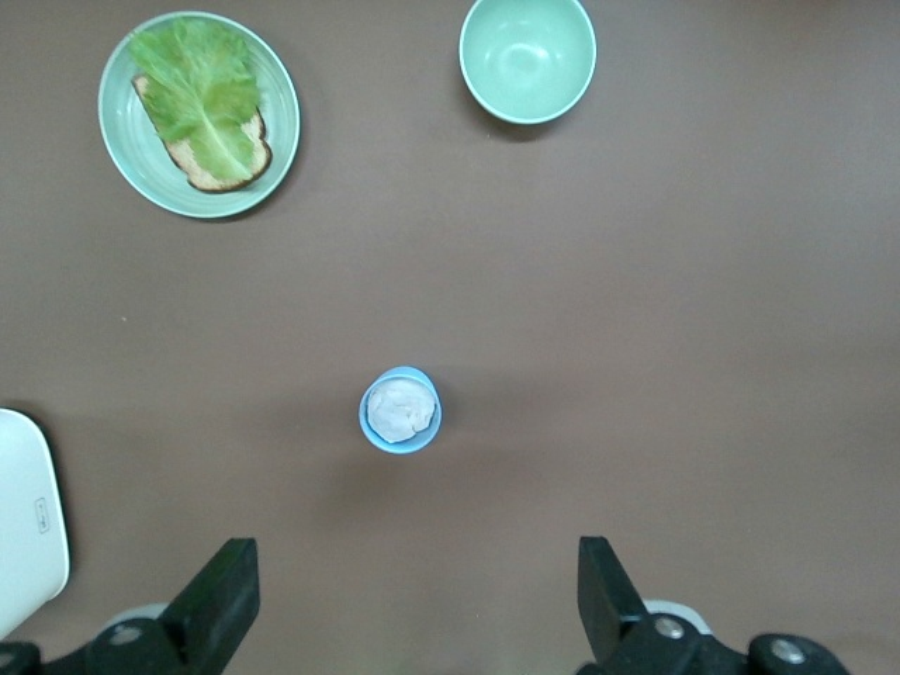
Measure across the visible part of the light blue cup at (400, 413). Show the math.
True size: about 8.4 cm
Edge pixels: (381, 374), (418, 449)
Size in pixels = sqrt((418 - 381)^2 + (449 - 374)^2) = 84 px
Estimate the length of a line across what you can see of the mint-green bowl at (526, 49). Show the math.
True size: about 13.4 cm
Edge pixels: (460, 61), (595, 61)
Size in pixels = 595 - 460 = 135 px
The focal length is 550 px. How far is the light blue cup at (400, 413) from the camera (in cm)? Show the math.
Depth = focal length * true size / size in pixels = 550 * 8.4 / 84 = 55.0 cm
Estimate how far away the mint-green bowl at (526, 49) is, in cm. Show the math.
Depth = focal length * true size / size in pixels = 550 * 13.4 / 135 = 54.6 cm
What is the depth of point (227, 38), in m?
0.54
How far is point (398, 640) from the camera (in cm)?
67.2
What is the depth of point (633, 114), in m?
0.59
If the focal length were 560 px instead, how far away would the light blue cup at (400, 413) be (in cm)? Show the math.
Depth = focal length * true size / size in pixels = 560 * 8.4 / 84 = 56.0 cm
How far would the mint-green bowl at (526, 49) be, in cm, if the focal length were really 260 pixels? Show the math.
Depth = focal length * true size / size in pixels = 260 * 13.4 / 135 = 25.8 cm
